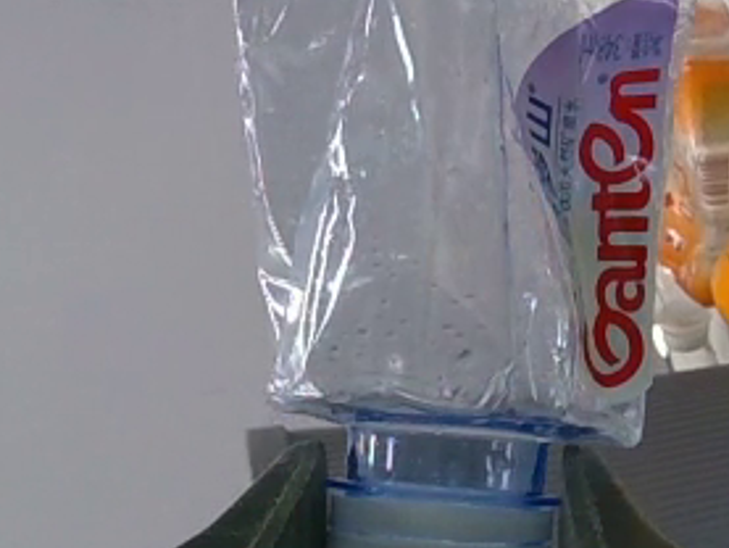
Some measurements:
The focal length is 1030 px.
Looking at this photo, is point [253, 509] or point [43, 98] farther from where the picture was taken? Use a full sentence. -> Checking point [253, 509] against point [43, 98], the farther from the camera turns out to be point [43, 98].
Okay, how far behind point [675, 414] does point [114, 61] sit? Use a full sentence. -> The depth offset of point [114, 61] relative to point [675, 414] is 248 mm.
What distance separates point [682, 9] from the camera? Tell me briefly. -> Measured from the camera, point [682, 9] is 135 mm away.
Tell me the distance from the viewpoint to point [172, 93]. Tell me briefly. -> The image puts point [172, 93] at a depth of 784 mm.
point [101, 356] further than 2000 mm from cam
Answer yes or no. -> No.
How far apart are point [43, 98] and point [253, 509] in real space, point to point? Use a full sentence. -> A straight line from point [43, 98] to point [253, 509] would be 705 mm long.
How far is point [114, 61] from point [172, 93]? Use a full sentence. -> The vector from point [114, 61] to point [172, 93] has a length of 46 mm.
